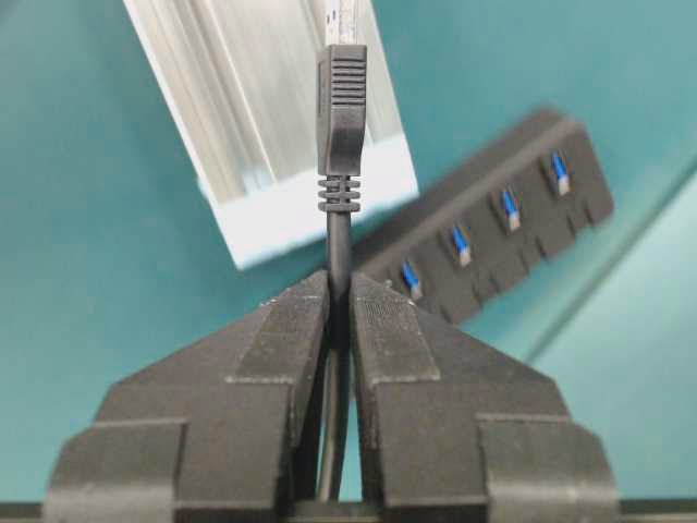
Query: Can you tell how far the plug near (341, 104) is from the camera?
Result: About 14.7cm
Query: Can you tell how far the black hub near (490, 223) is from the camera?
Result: About 24.6cm
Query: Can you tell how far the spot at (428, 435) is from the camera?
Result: About 7.6cm
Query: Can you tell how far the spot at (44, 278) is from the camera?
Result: About 22.3cm
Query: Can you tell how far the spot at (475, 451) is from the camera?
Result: About 7.4cm
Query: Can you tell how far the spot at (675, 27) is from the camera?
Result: About 25.4cm
